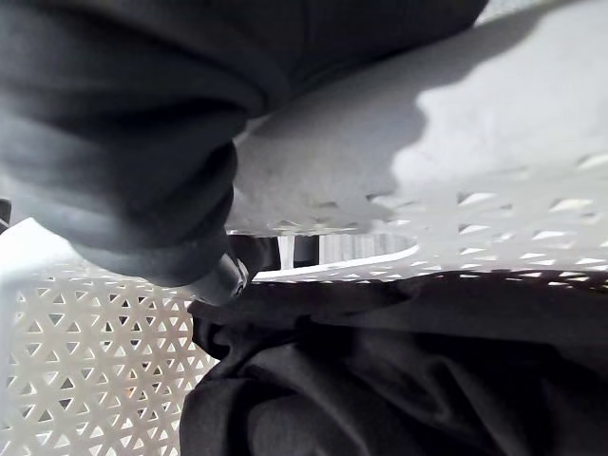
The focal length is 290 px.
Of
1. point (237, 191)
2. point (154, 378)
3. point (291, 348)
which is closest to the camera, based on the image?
point (237, 191)

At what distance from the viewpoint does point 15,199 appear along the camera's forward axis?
58 mm

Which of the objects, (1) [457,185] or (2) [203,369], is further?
(2) [203,369]

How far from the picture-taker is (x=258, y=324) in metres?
0.192

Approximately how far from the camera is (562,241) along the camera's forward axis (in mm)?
95

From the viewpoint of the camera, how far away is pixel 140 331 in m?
0.214

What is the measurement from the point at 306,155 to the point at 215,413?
166 millimetres

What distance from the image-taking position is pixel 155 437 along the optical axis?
8.27 inches

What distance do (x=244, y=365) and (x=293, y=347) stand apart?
4.1cm

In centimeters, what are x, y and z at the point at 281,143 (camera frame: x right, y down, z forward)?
(-0.3, -2.3, 7.0)

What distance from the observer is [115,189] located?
0.163 feet

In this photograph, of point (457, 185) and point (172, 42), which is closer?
point (172, 42)

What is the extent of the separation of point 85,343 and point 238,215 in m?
0.169

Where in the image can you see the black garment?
(380, 370)

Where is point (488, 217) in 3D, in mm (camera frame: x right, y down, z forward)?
(55, -6, 82)

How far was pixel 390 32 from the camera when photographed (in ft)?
0.161

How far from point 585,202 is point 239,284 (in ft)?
0.331

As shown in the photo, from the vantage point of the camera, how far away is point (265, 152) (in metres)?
0.073
